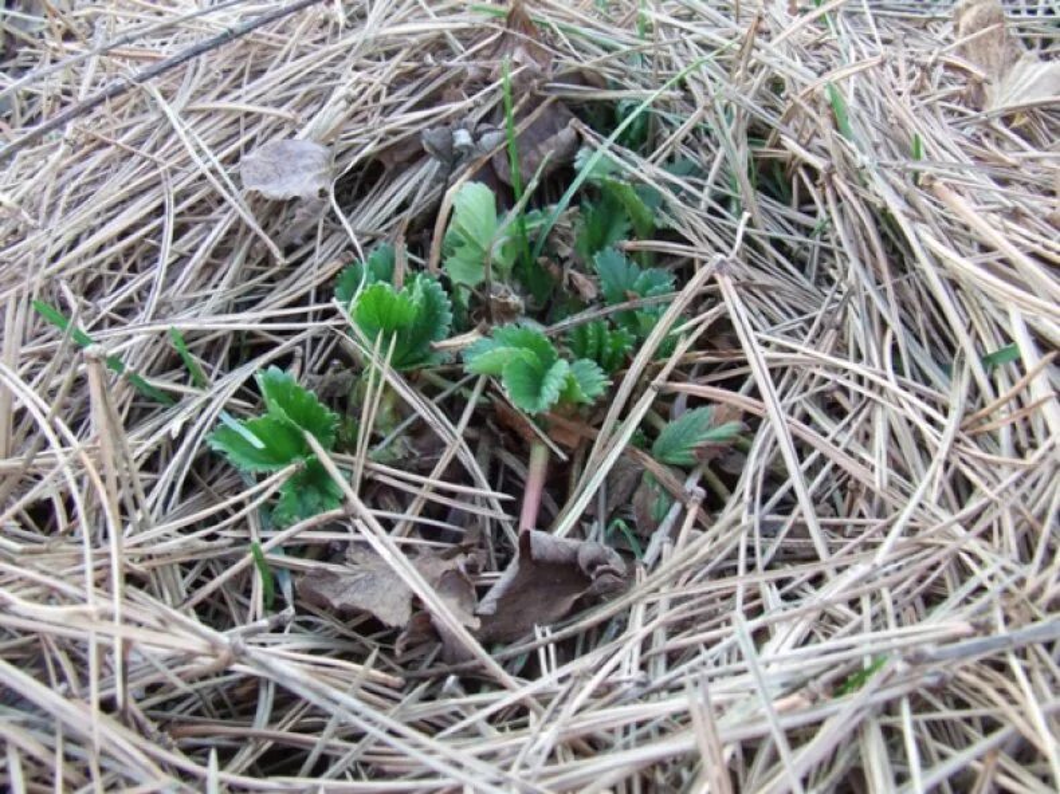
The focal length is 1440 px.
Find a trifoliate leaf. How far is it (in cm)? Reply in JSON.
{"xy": [475, 238], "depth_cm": 45.1}
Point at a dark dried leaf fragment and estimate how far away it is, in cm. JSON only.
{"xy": [546, 584], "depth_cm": 40.3}
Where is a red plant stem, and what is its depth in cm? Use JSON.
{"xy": [534, 484], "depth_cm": 42.8}
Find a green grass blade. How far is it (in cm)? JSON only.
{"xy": [515, 160], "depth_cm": 46.3}
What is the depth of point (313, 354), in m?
0.457
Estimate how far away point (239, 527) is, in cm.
41.8
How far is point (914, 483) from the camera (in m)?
0.402
